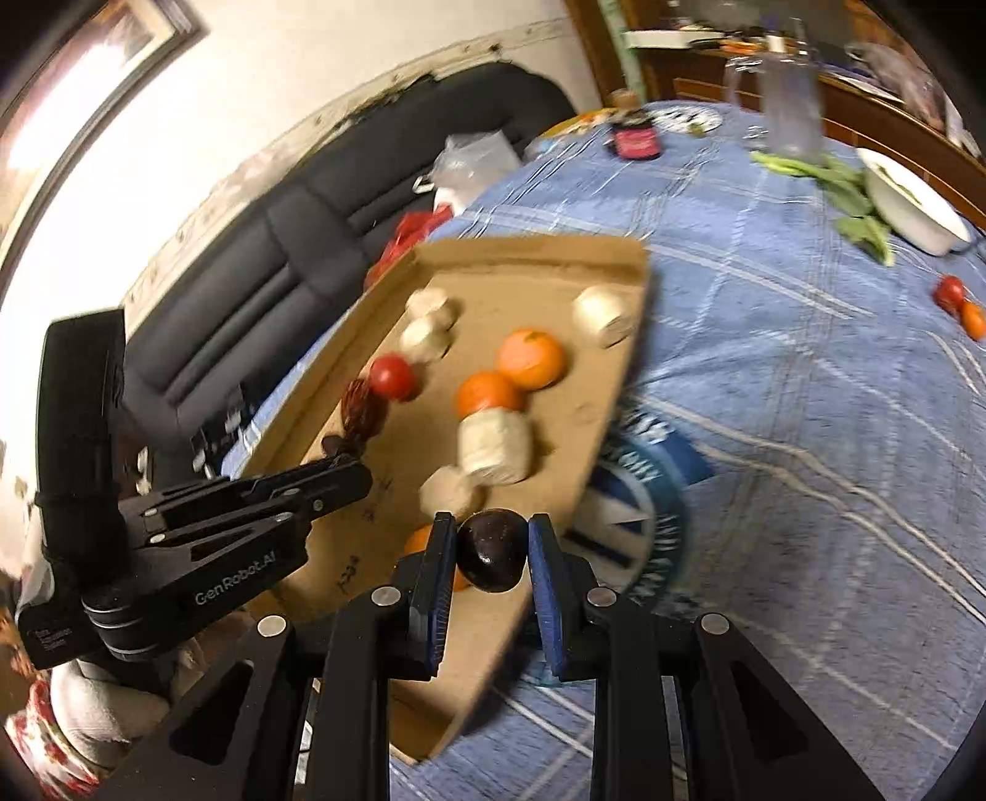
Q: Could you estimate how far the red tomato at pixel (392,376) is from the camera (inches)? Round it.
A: About 9 in.
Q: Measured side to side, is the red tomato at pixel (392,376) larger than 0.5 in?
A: yes
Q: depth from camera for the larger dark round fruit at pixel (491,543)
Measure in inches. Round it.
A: It's roughly 4 in from the lens.
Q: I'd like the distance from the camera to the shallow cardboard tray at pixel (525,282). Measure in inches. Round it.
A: Estimated at 11 in.
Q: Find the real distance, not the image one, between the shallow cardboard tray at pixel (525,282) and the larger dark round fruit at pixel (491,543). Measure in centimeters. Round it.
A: Looks like 22 cm.
